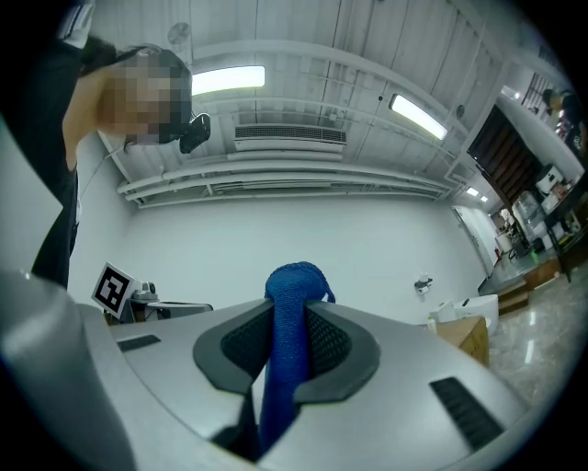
Taking 11 ft as the threshold, is pixel (274, 161) beyond it from the camera?

No.

What's the camera depth reading for pixel (298, 108) in feet? Answer in a sentence.

The distance from the camera to pixel (298, 108) comes out to 4.0 ft.

how far pixel (266, 242) from pixel (274, 161)
[feet] Answer in a sentence.

In the real scene, pixel (266, 242) and pixel (274, 161) are separated by 2.9 ft, point to point.

